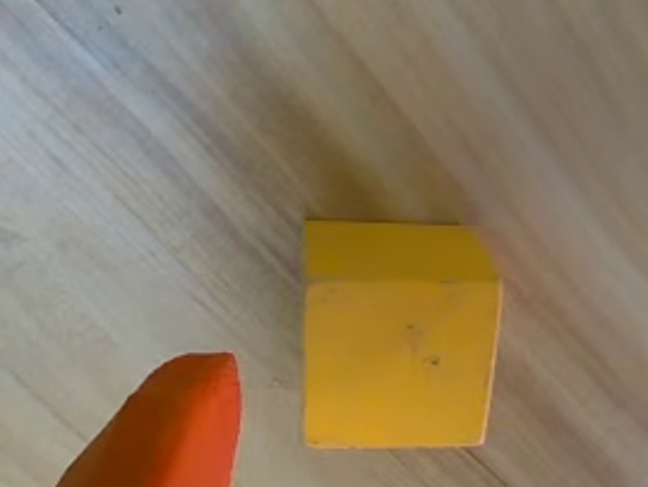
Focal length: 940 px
dist the point at column 13, row 332 to the yellow cube at pixel column 397, row 337 ... 9.5 centimeters
measured depth of the yellow cube at pixel column 397, row 337 ... 19.1 centimeters
the point at column 85, row 8 distance from the point at column 159, row 241 ... 5.2 centimeters
depth at the point at column 85, row 8 ... 20.7 centimeters
